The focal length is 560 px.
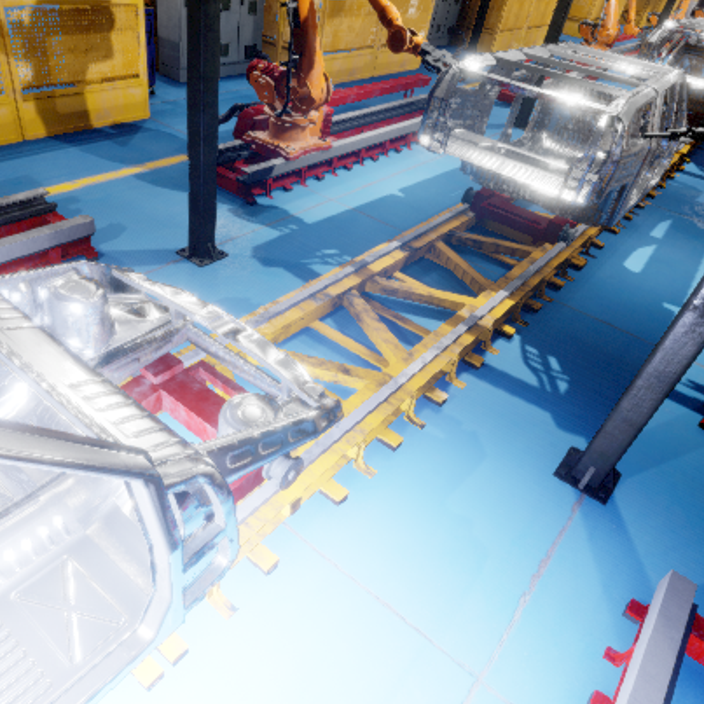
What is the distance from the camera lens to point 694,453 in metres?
4.44

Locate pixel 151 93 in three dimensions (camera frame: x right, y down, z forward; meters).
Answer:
(-3.36, -4.25, 9.29)

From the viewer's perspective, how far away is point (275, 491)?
307cm

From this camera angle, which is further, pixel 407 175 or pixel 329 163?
pixel 407 175

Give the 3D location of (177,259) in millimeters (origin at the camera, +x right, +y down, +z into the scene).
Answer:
(-1710, -883, 5346)

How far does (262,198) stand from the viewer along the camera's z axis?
679 cm

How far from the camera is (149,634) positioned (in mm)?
1982

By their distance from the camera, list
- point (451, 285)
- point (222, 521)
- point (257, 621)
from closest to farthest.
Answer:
point (222, 521), point (257, 621), point (451, 285)

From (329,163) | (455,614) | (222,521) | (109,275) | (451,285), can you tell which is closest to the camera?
(222,521)

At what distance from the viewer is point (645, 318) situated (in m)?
6.01

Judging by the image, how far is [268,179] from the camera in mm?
6694

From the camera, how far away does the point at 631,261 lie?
23.3 feet

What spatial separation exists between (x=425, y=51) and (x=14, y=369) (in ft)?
17.0

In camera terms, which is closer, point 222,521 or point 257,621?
point 222,521

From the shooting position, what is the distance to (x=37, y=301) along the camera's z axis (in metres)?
2.83

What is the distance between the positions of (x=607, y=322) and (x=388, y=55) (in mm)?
9491

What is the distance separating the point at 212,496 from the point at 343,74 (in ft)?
38.1

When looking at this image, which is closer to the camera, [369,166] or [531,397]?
[531,397]

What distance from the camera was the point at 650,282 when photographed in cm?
672

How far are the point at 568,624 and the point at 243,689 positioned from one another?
1.78 metres

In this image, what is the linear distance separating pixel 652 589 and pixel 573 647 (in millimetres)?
723

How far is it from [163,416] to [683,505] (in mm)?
3596

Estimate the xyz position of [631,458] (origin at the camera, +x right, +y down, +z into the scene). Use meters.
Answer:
(2.02, 0.80, 4.26)
